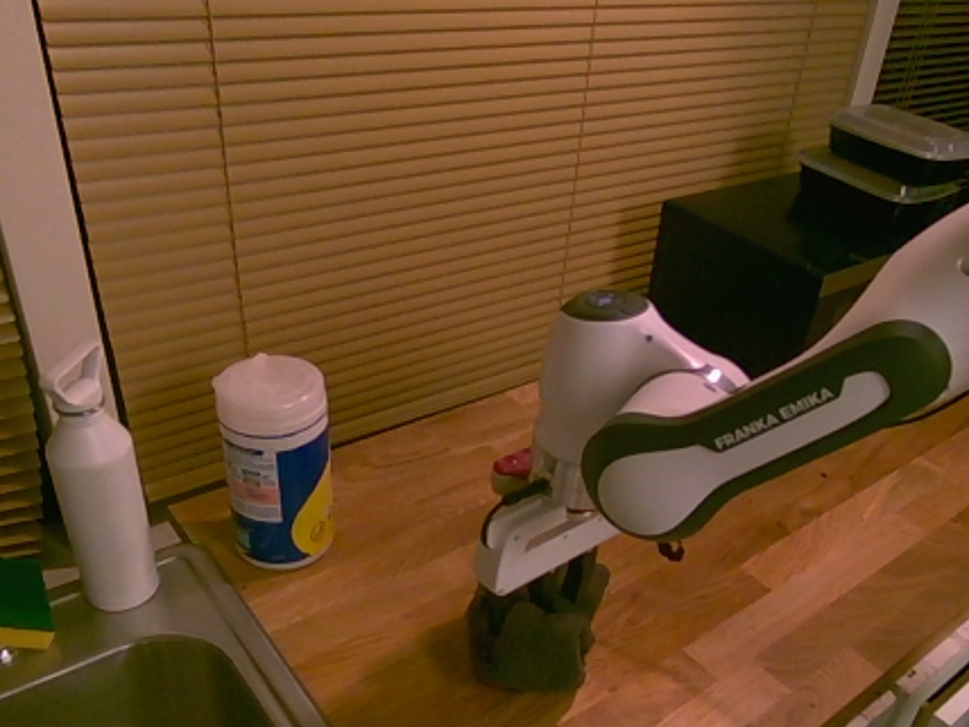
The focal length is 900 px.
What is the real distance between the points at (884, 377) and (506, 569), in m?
0.357
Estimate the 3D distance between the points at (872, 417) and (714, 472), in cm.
10.6
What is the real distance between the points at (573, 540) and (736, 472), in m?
0.250
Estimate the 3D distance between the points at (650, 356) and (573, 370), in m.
0.060
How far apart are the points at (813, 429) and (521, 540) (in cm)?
28.3
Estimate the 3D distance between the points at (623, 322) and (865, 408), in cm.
19.8
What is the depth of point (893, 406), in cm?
54.9
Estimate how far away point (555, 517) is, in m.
0.780
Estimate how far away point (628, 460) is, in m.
0.619
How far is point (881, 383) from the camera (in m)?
0.546
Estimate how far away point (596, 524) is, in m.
0.830
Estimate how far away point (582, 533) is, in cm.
82.2
